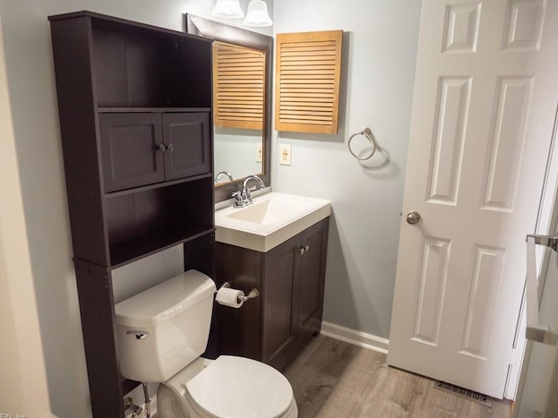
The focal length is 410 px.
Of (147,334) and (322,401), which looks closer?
(147,334)

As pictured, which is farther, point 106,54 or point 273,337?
point 273,337

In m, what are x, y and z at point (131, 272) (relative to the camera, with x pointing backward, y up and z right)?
(-1.66, -0.26, -0.60)

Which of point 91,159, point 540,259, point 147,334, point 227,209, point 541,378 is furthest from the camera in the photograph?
point 227,209

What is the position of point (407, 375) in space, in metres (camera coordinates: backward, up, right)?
(-2.27, -0.93, 0.72)

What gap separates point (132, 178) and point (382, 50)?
4.85ft

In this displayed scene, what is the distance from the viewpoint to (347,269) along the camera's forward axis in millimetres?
2496

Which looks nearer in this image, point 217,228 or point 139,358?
point 139,358

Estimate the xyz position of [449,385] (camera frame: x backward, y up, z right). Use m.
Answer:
(-2.20, -0.95, 0.92)

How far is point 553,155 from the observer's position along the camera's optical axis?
1.75m

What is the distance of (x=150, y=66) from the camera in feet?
5.24

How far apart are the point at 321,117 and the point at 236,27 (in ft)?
2.16

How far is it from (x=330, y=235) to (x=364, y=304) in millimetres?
471

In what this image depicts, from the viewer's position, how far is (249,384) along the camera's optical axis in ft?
5.08

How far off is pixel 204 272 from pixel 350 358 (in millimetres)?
1120

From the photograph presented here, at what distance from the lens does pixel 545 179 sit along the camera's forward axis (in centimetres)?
179

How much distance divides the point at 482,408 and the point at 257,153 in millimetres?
1808

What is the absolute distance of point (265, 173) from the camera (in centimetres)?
254

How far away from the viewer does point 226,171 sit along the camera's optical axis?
7.24 feet

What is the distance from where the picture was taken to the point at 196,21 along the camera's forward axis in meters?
1.81

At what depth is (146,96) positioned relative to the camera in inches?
63.4

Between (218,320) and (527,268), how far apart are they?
1413mm

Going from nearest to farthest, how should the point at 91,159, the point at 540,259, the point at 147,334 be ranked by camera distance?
the point at 91,159
the point at 147,334
the point at 540,259
